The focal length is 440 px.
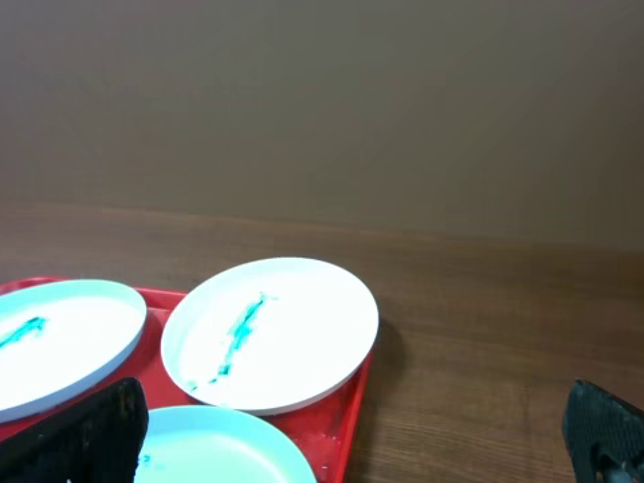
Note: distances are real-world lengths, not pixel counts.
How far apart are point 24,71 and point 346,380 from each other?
2.201ft

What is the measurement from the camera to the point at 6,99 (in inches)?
27.77

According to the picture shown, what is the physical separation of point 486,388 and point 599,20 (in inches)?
16.59

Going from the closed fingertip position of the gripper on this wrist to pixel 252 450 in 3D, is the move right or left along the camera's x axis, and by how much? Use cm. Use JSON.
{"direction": "left", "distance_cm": 5.1}

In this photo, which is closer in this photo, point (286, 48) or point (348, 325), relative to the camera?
point (348, 325)

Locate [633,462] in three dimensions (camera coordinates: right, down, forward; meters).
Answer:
(0.052, 0.037, 0.068)

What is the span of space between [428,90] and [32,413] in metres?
0.511

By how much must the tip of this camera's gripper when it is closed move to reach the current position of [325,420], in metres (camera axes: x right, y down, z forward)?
(-0.004, 0.095, 0.220)

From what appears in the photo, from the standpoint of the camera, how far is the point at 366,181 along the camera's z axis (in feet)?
1.999

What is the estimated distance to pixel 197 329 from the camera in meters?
0.399

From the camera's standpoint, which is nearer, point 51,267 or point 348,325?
point 348,325

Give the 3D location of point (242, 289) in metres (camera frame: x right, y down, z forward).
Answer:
(-0.078, 0.047, 0.441)

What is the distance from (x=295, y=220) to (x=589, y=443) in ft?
1.950

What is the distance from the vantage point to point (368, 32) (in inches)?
20.76

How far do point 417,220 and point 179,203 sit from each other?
0.373 m

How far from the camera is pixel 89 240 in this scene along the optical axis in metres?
0.624

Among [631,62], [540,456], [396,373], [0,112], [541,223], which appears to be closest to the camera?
[540,456]

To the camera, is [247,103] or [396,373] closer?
[396,373]

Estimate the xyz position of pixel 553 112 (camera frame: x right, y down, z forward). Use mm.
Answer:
(284, -159, 509)

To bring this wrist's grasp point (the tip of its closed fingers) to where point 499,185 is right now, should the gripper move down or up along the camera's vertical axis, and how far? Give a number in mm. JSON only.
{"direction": "up", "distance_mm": 109}

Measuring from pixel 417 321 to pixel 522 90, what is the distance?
0.312m

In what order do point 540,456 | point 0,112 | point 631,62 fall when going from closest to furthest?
point 540,456
point 631,62
point 0,112

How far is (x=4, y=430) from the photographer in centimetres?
32.5

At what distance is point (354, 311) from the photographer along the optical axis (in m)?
0.390

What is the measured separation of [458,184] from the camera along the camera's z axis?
578 mm

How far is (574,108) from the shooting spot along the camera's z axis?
0.501m

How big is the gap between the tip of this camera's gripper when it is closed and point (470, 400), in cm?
27.7
